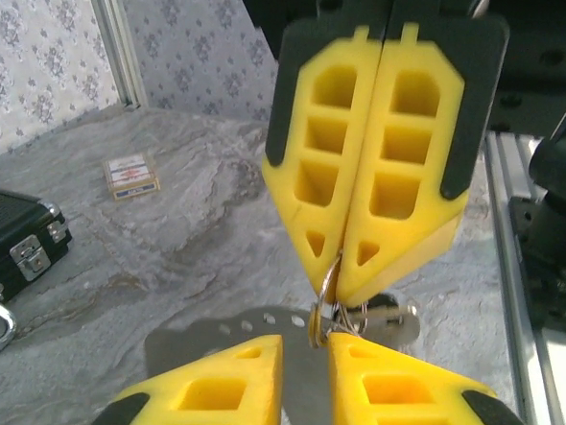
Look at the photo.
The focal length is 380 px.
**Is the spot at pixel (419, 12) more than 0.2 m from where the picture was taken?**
no

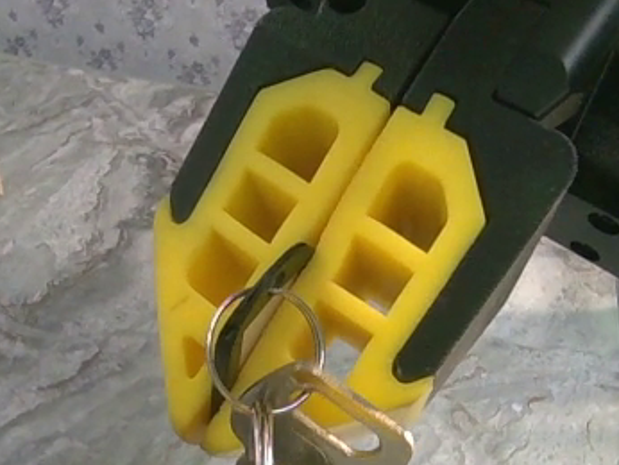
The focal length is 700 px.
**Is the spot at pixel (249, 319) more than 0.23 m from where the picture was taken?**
no

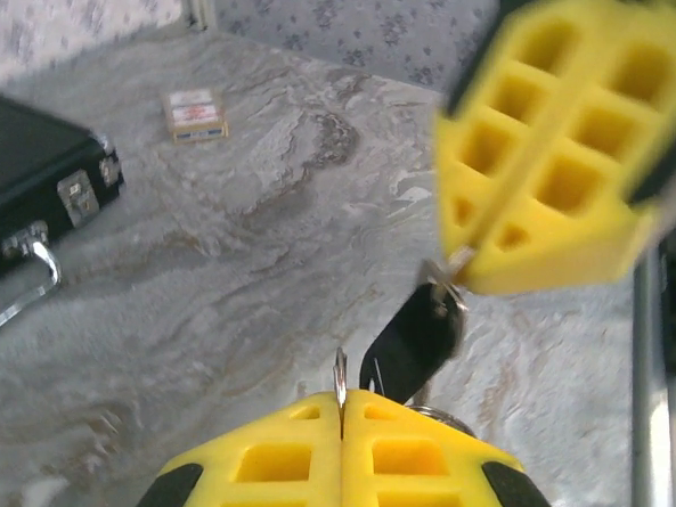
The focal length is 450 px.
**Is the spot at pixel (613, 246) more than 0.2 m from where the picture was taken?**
no

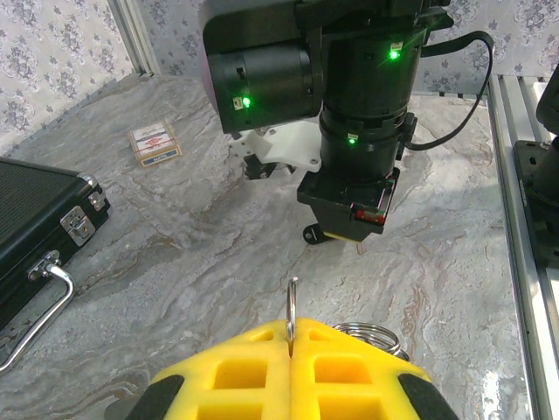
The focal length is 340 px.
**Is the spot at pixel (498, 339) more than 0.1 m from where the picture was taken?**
yes

